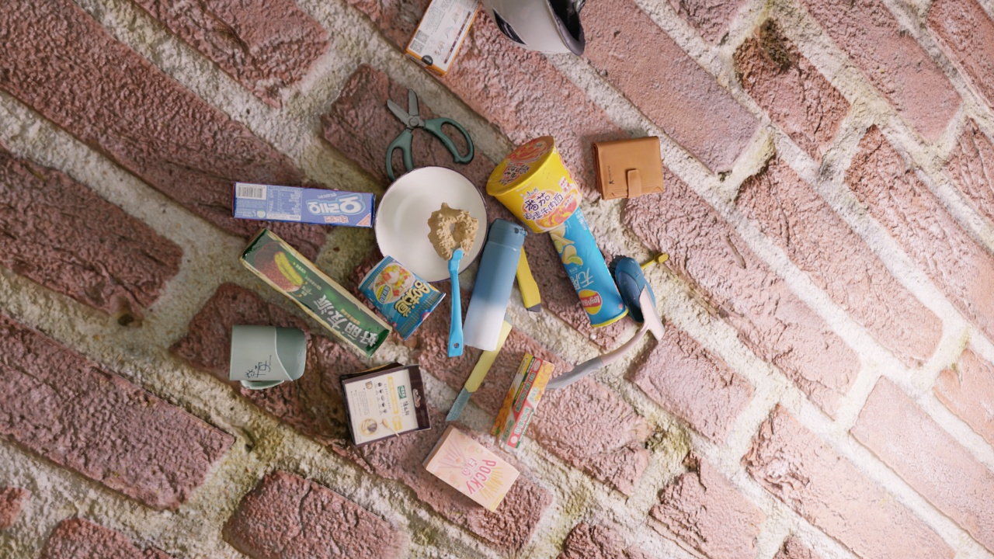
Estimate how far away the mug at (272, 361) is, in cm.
108.0
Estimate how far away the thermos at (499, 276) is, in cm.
119.8
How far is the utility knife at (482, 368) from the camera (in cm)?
123.1
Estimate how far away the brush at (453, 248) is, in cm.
114.8
